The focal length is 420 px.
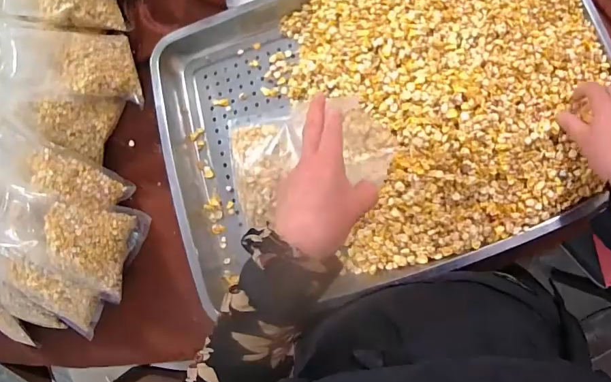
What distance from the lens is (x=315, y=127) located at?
369mm

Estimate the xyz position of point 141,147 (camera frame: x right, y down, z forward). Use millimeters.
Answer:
(-253, -55, 608)

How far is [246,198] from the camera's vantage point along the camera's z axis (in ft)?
1.694

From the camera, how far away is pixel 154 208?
0.594 m

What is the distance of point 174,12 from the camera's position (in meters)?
0.589

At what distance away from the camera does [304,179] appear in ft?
1.099

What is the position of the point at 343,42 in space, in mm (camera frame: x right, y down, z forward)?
(44, -179, 485)

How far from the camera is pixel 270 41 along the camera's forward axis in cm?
54.8

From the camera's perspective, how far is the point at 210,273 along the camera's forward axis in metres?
0.528

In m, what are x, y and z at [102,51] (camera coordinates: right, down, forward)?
(-0.310, -0.186, 0.549)

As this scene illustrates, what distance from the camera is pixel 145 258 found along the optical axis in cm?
60.0

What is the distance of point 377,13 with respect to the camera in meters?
0.472
